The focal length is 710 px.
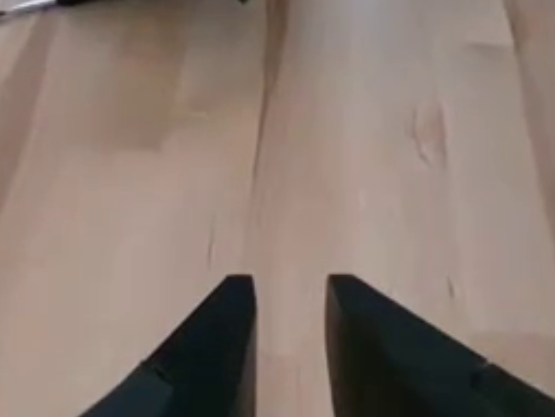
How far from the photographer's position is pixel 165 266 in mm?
295

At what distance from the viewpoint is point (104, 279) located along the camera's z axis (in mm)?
289

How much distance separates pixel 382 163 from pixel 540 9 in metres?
0.170

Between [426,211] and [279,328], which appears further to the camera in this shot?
[426,211]

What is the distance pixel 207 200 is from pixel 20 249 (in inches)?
3.29

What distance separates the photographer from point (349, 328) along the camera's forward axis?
9.0 centimetres

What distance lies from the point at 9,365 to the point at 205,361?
21.2cm

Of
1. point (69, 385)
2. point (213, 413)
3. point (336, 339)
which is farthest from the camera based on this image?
point (69, 385)

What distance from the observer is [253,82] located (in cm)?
37.4

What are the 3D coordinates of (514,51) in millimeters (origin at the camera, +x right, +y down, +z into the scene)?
(130, -87, 400)

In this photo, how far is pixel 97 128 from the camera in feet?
1.138

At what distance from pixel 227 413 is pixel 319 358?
208mm

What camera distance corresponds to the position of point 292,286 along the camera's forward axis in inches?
11.46

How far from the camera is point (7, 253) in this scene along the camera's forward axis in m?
0.295

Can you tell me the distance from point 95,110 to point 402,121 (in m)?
0.155

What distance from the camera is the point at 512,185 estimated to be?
33.4 centimetres

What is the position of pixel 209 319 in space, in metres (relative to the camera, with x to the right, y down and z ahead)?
(-0.008, 0.014, 0.087)

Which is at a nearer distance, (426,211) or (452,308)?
(452,308)

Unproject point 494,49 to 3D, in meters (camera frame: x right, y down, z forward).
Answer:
(0.120, -0.088, 0.401)

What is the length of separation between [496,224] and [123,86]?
7.73 inches

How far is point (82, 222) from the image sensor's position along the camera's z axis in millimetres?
308

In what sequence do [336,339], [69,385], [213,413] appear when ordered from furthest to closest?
1. [69,385]
2. [336,339]
3. [213,413]

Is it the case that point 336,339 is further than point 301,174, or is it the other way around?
point 301,174
